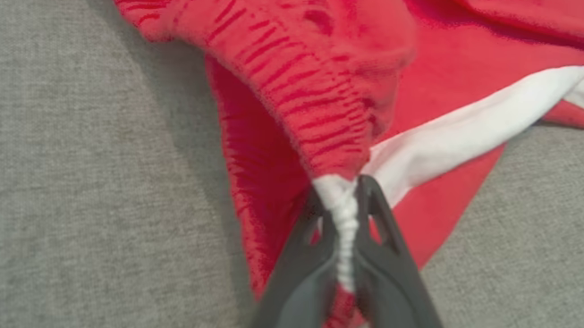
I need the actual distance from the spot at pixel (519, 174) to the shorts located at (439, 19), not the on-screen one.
Looks like 7.5 centimeters.
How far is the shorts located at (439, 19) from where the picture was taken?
About 18.4 centimeters.
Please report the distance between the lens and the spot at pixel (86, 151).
It's 12.2 centimeters away.
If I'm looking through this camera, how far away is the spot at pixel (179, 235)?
11.5 centimeters from the camera.
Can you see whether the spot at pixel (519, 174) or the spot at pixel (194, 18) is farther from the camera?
Farther: the spot at pixel (519, 174)
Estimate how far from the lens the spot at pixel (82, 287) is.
Approximately 10.3 centimeters.
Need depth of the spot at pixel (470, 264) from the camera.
Maybe 13.3 centimeters.
